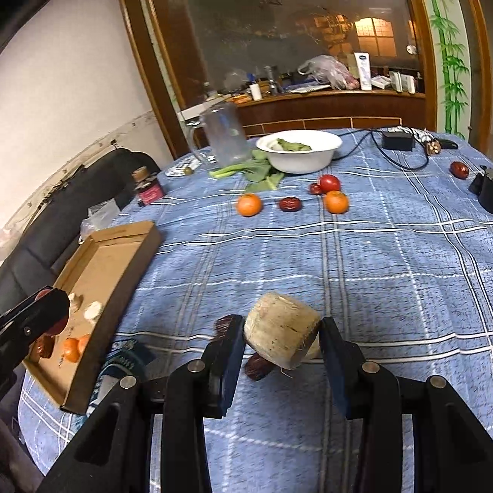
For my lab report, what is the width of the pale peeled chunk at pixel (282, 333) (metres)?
0.033
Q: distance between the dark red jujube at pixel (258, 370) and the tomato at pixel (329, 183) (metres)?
0.264
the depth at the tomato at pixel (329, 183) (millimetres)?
318
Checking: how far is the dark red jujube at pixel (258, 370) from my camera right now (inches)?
6.6
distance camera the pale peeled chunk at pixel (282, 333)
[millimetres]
99
